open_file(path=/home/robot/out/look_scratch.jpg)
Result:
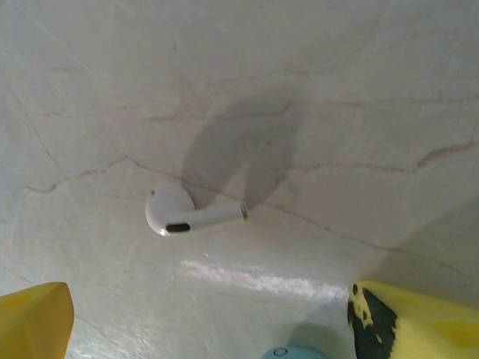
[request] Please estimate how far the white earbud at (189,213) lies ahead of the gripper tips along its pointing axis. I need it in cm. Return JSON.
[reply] {"estimate_cm": 1.9}
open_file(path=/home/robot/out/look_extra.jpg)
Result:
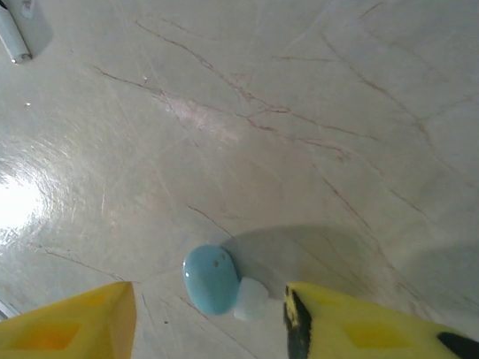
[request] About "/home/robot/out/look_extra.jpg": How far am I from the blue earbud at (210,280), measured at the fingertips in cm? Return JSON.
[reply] {"estimate_cm": 0.9}
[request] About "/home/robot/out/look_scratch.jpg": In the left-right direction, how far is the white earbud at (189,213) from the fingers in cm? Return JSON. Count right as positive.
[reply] {"right_cm": -0.6}
